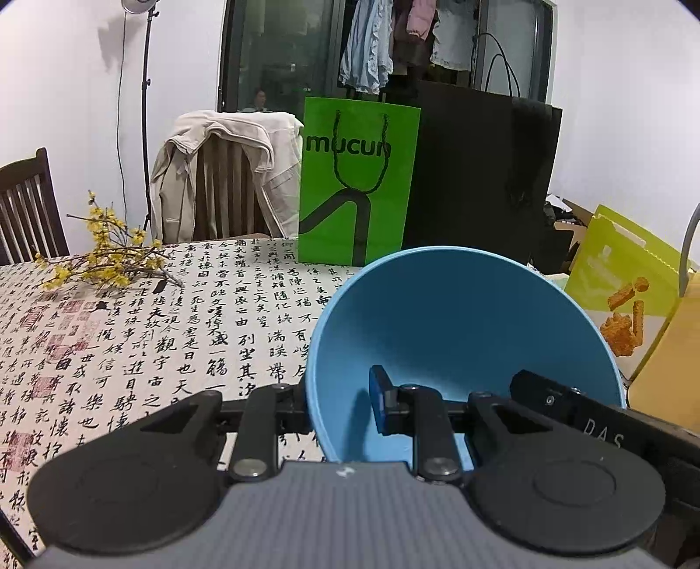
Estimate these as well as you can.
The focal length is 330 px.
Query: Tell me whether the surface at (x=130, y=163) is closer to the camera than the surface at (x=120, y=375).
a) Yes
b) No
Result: b)
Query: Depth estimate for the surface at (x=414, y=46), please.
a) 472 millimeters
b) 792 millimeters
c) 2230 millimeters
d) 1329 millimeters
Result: c)
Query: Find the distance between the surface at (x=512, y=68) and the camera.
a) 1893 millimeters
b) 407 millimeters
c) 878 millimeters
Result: a)
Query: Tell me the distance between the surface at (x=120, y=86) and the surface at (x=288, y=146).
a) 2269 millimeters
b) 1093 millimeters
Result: b)
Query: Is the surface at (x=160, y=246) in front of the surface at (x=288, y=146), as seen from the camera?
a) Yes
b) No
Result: a)
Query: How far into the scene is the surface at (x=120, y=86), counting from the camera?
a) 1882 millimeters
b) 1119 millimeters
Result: b)
